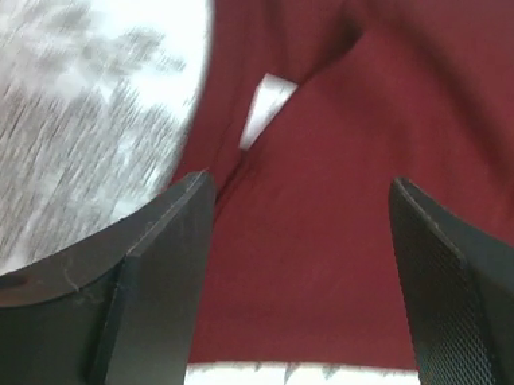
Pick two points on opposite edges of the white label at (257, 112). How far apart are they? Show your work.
True span ~ 3.2 cm
Edges: (241, 134), (282, 80)
Apparent span = sqrt((282 - 241)**2 + (134 - 80)**2) = 68 px
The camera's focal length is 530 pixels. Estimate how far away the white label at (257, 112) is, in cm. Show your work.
Distance = focal length * true span / apparent span = 530 * 3.2 / 68 = 24.9 cm
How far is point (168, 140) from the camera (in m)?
0.24
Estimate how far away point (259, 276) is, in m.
0.25
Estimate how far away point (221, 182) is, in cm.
24.2
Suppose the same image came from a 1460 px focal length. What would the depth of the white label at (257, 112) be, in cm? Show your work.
Distance = focal length * true span / apparent span = 1460 * 3.2 / 68 = 68.7 cm
